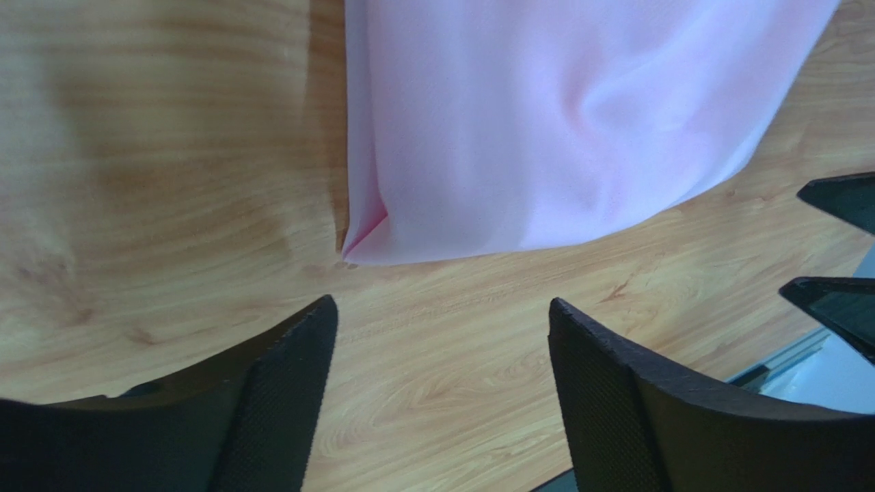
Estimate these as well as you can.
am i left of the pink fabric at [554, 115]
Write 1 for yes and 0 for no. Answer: 1
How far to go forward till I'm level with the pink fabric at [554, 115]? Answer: about 2.2 in
